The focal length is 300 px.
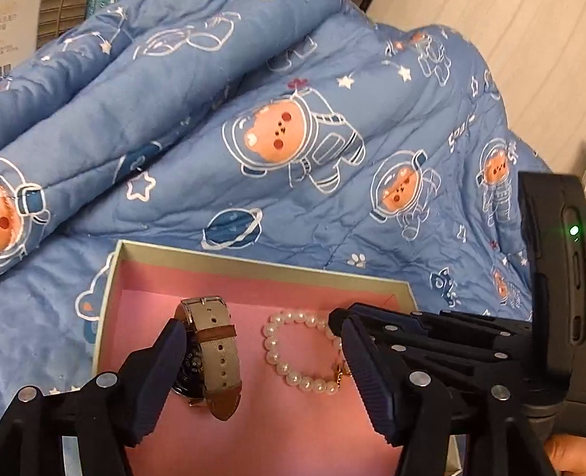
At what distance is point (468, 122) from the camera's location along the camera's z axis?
11.52 inches

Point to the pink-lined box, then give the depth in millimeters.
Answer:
(245, 262), 159 millimeters

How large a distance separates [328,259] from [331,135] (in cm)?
10.8

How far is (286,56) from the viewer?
24.7 cm

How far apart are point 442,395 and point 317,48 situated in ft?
0.95

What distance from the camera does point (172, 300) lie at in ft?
0.57

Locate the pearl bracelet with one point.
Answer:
(303, 351)

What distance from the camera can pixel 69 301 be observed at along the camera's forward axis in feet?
0.43

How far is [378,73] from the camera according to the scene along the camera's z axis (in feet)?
0.68

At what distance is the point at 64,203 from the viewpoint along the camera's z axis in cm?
13.0

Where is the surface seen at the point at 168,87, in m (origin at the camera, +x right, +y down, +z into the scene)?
(-0.073, -0.092, 0.150)

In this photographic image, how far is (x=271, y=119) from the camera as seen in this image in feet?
0.64

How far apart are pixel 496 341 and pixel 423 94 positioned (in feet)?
0.70

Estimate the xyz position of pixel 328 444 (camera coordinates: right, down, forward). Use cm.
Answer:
(2.6, 13.1, 15.4)

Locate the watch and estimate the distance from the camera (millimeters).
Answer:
(212, 353), 111 millimeters

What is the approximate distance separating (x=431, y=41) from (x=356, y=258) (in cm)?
24.1

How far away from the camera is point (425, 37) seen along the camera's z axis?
0.767ft

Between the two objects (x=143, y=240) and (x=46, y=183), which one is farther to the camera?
(x=143, y=240)

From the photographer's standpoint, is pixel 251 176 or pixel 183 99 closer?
pixel 183 99

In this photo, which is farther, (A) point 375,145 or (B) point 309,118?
(A) point 375,145
